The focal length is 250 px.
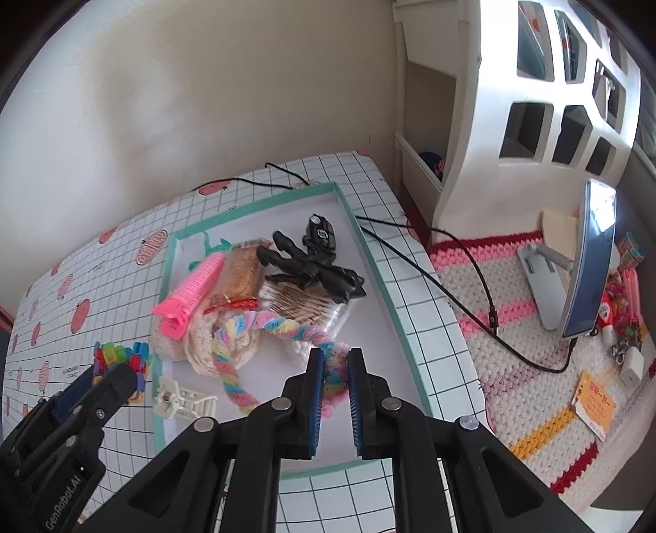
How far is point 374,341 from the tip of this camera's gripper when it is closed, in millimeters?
99

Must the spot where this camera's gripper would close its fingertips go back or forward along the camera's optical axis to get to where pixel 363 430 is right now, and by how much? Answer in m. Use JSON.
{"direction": "back", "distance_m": 0.063}

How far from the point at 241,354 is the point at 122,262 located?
327 mm

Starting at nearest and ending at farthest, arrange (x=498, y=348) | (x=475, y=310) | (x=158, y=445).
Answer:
(x=158, y=445), (x=498, y=348), (x=475, y=310)

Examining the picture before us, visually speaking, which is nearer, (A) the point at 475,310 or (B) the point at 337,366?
(B) the point at 337,366

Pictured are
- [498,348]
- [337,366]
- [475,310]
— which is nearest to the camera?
[337,366]

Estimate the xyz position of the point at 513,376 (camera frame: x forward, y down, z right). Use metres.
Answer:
(0.191, 0.091, 0.179)

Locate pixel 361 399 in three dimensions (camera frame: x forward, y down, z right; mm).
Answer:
(78, 38, 9)

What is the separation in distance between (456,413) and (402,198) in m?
0.479

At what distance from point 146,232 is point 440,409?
0.504m

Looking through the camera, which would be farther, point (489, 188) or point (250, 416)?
point (489, 188)

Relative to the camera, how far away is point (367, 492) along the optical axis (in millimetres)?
150

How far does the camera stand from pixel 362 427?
0.067 metres

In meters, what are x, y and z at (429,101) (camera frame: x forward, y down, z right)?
(0.367, -0.362, 0.190)

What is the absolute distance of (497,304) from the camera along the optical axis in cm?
23.6

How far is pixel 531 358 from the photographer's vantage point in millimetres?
198

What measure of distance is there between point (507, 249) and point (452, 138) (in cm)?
15.5

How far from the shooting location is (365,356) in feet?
0.701

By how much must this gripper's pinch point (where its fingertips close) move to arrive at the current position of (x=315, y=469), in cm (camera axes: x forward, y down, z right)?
(2.0, 9.9, -1.4)

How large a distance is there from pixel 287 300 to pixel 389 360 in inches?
4.07

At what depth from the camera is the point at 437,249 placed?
265 millimetres

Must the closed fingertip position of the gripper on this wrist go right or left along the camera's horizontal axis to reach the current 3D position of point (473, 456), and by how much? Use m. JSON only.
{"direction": "right", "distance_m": 0.036}

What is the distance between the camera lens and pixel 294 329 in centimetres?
14.7

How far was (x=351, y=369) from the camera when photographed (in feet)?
0.319

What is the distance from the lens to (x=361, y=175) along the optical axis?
362 millimetres

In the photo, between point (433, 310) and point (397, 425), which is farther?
point (433, 310)

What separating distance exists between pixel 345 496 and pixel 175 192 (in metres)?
0.603
